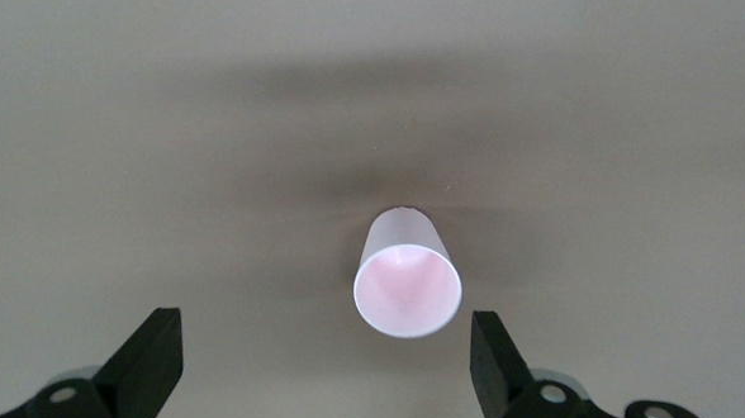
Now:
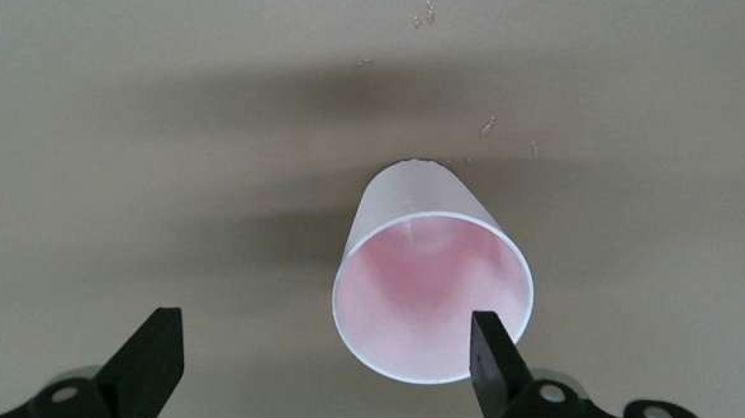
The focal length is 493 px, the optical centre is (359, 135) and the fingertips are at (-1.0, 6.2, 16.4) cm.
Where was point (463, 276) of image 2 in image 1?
[425, 285]
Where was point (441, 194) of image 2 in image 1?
[413, 234]
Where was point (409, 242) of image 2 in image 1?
[397, 260]
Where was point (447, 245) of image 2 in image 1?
[420, 263]
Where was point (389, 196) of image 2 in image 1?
[386, 233]
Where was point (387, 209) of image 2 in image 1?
[384, 241]
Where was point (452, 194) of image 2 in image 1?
[420, 234]
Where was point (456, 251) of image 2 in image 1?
[423, 268]
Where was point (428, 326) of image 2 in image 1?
[407, 309]
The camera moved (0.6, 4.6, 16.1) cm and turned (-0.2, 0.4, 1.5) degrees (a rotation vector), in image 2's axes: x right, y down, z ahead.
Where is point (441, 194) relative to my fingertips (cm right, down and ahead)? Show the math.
In image 1: (413, 234)
Lens distortion: small
Without the rotation = (413, 234) rotated by (0.2, -0.4, -1.5) degrees = (412, 231)
Disparity in y = 231 - 194 = 37 px
Pixels from centre = 231 - 135 = 96 px
Depth = (focal length * move down - pixels from centre * move ahead) / disparity = (493 * 4.6 - 96 * 16.1) / 37 = (2267.8 - 1545.6) / 37 = 722.2 / 37 = 19.5 cm
Right of the camera = (x - centre x) * depth / focal length = (441 - 359) * 19.5 / 493 = 3.2 cm
Down from the camera = (y - centre y) * depth / focal length = (194 - 135) * 19.5 / 493 = 2.3 cm
From the fingertips = (right, down, depth) - fingertips = (3.2, 2.3, 19.5) - (-1.0, 6.2, 16.4) = (4.2, -3.9, 3.1) cm
Would the fingertips close on that exact spot? no
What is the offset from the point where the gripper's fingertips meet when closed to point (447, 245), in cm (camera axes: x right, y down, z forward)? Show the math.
In image 1: (420, 263)
Lens distortion: small
Without the rotation = (420, 263) rotated by (0.2, -0.4, -1.5) degrees = (420, 259)
Disparity in x = 420 - 447 = -27 px
Pixels from centre = 420 - 359 = 61 px
Depth = (focal length * move right - pixels from centre * move ahead) / disparity = (493 * 0.6 - 61 * 16.1) / (-27) = (295.8 - 982.1) / (-27) = -686.3 / (-27) = 25.4 cm
Right of the camera = (x - centre x) * depth / focal length = (447 - 359) * 25.4 / 493 = 4.5 cm
Down from the camera = (y - centre y) * depth / focal length = (245 - 135) * 25.4 / 493 = 5.7 cm
From the fingertips = (right, down, depth) - fingertips = (4.5, 5.7, 25.4) - (-1.0, 6.2, 16.4) = (5.5, -0.5, 9.0) cm
Would the fingertips close on that exact spot? no
